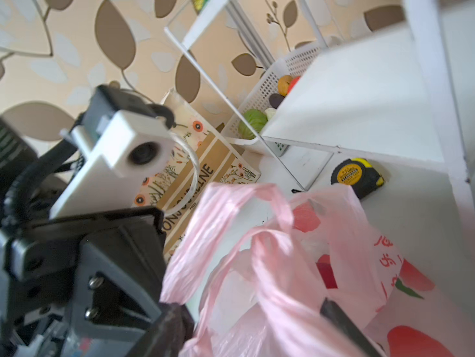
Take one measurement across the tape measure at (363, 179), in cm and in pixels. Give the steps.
Physical span ≈ 7.6 cm
Opposite edges: (337, 166), (379, 187)
Span in pixels = √((379 - 337)² + (187 - 166)²) = 47 px
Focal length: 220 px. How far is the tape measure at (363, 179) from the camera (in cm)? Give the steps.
Depth = focal length · physical span / span in pixels = 220 · 7.6 / 47 = 35.6 cm
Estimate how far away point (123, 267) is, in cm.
12.9
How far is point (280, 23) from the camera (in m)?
0.661
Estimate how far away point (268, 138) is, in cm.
36.6
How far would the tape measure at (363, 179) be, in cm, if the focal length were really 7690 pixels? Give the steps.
Depth = focal length · physical span / span in pixels = 7690 · 7.6 / 47 = 1243.5 cm
